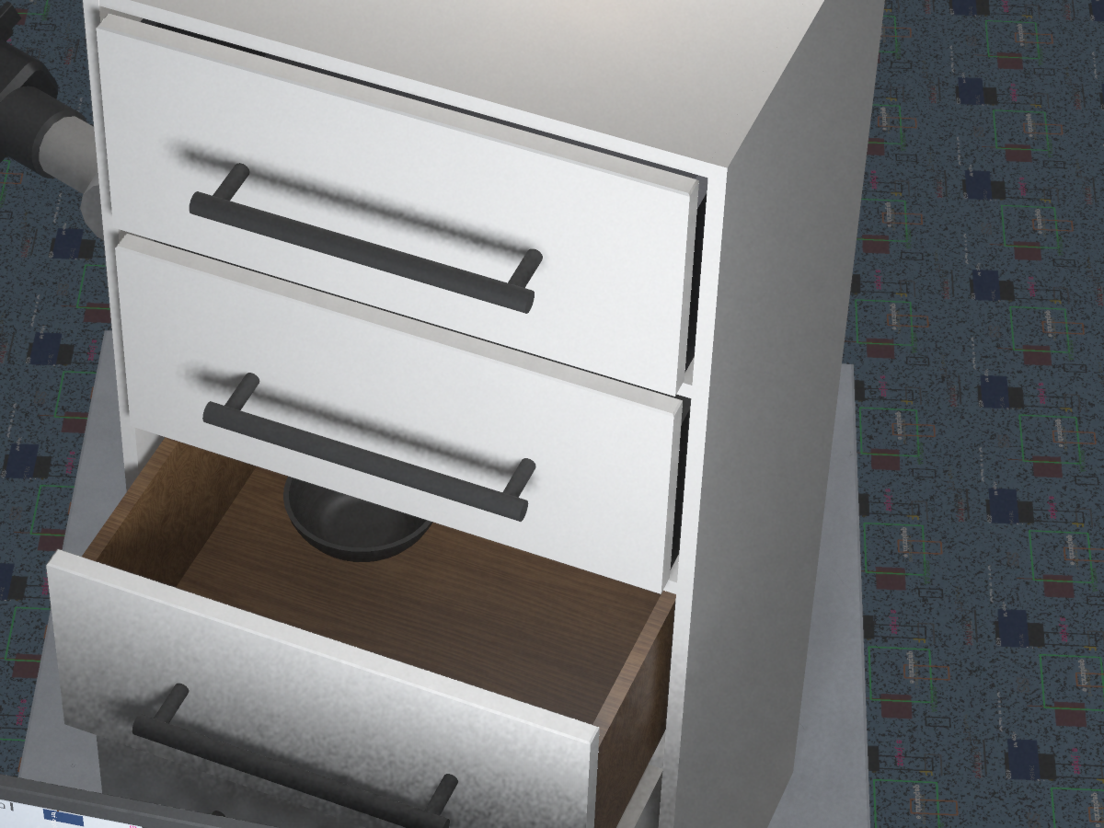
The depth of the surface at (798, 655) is 6.6 feet.
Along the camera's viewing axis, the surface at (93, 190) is 6.8 feet out.
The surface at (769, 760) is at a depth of 6.7 feet.
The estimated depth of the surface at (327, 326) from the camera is 5.4 feet.
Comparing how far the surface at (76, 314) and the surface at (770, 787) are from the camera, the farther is the surface at (76, 314).
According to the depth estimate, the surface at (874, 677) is 11.0 feet from the camera.
